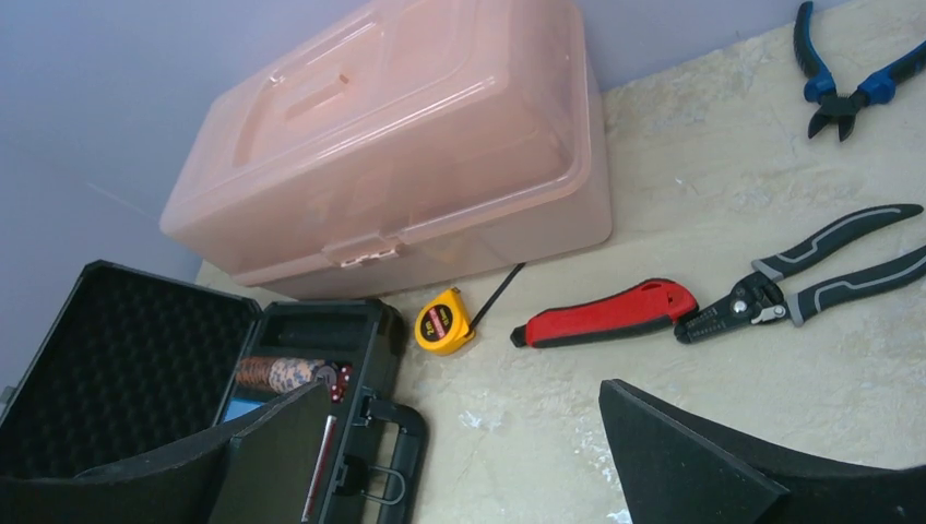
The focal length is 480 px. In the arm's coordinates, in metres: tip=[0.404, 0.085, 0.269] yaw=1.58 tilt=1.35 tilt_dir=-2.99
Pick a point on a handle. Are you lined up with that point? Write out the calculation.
Handle: pixel (866, 221)
Spot straight below the gripper: (664, 487)
Gap right in the image ≈ 0.174 m
Gap up in the image ≈ 0.150 m
Image right, in the arm's axes = (cos(yaw), sin(yaw)) = (cos(1.58), sin(1.58)) = (-0.009, 1.000)
Image up, in the arm's axes = (-sin(yaw), cos(yaw)) = (-1.000, -0.009)
Move = gap right · image right + gap up · image up = 0.174 · (-0.009, 1.000) + 0.150 · (-1.000, -0.009) = (-0.152, 0.173) m
Target = tip + move = (0.404, 0.085) + (-0.152, 0.173) = (0.252, 0.258) m
Distance to move = √((-0.152)² + 0.173²) = 0.230 m
Lined up (within 0.02 m)? 0.230 ≥ 0.02, so no
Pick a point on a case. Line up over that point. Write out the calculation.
Case: pixel (396, 166)
Spot straight below the gripper: (664, 487)
Gap right in the image ≈ -0.103 m
Gap up in the image ≈ 0.207 m
Image right, in the arm's axes = (cos(yaw), sin(yaw)) = (cos(1.58), sin(1.58)) = (-0.009, 1.000)
Image up, in the arm's axes = (-sin(yaw), cos(yaw)) = (-1.000, -0.009)
Move = gap right · image right + gap up · image up = -0.103 · (-0.009, 1.000) + 0.207 · (-1.000, -0.009) = (-0.206, -0.105) m
Target = tip + move = (0.404, 0.085) + (-0.206, -0.105) = (0.198, -0.020) m
Distance to move = √((-0.206)² + (-0.105)²) = 0.231 m
Lined up already (within 0.02 m)? 0.231 ≥ 0.02, so no
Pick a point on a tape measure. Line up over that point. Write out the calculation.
Tape measure: pixel (444, 330)
Spot straight below the gripper: (664, 487)
Gap right in the image ≈ -0.170 m
Gap up in the image ≈ 0.155 m
Image right, in the arm's axes = (cos(yaw), sin(yaw)) = (cos(1.58), sin(1.58)) = (-0.009, 1.000)
Image up, in the arm's axes = (-sin(yaw), cos(yaw)) = (-1.000, -0.009)
Move = gap right · image right + gap up · image up = -0.170 · (-0.009, 1.000) + 0.155 · (-1.000, -0.009) = (-0.153, -0.171) m
Target = tip + move = (0.404, 0.085) + (-0.153, -0.171) = (0.251, -0.086) m
Distance to move = √((-0.153)² + (-0.171)²) = 0.229 m
Lined up already (within 0.02 m)? 0.229 ≥ 0.02, so no
